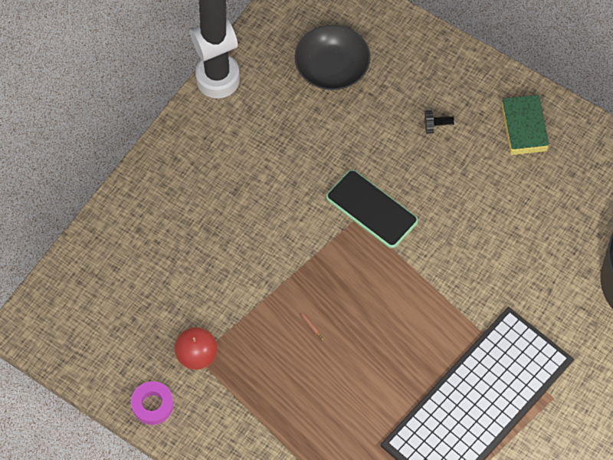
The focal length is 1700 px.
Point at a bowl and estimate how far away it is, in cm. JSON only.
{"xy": [332, 57], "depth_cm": 284.0}
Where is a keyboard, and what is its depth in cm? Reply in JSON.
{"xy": [481, 395], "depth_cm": 256.7}
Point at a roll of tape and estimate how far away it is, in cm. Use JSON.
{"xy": [152, 415], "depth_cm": 255.5}
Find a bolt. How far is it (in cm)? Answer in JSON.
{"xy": [436, 121], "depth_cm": 276.4}
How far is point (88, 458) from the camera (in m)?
3.187
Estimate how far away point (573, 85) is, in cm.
352.6
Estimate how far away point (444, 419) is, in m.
2.551
